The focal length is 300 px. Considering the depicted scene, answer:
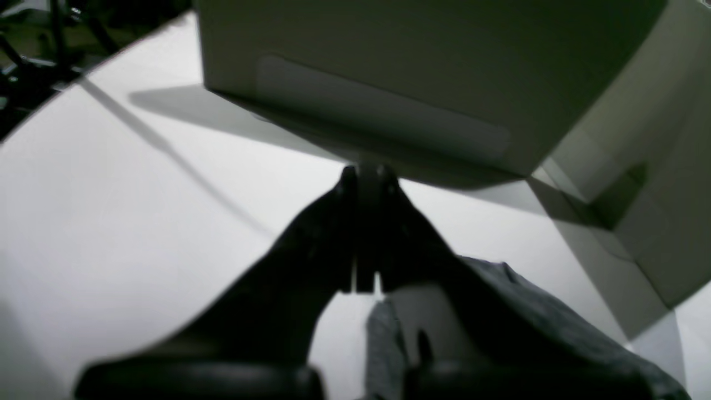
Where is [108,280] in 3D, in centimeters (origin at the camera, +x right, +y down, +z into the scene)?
(-25.4, 7.7, 29.9)

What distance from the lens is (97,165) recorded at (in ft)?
1.310

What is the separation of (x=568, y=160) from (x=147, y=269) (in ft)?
2.922

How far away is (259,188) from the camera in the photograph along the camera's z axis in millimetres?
448

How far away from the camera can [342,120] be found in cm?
61.9

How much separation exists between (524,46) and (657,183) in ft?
1.196

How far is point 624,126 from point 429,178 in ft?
1.458

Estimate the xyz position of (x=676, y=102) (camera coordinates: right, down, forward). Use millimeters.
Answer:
(587, -188, 550)

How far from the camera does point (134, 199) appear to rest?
0.376 metres

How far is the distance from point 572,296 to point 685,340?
0.204 m

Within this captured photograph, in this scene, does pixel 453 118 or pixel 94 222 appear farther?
pixel 453 118

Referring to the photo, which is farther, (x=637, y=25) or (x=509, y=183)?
(x=509, y=183)

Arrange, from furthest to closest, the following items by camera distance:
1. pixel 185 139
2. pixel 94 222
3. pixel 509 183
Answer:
pixel 509 183, pixel 185 139, pixel 94 222

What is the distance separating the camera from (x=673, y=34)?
0.562 meters

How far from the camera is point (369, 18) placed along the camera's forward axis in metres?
0.495

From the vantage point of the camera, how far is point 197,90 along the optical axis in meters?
0.592

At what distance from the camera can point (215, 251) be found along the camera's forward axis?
35.3 centimetres
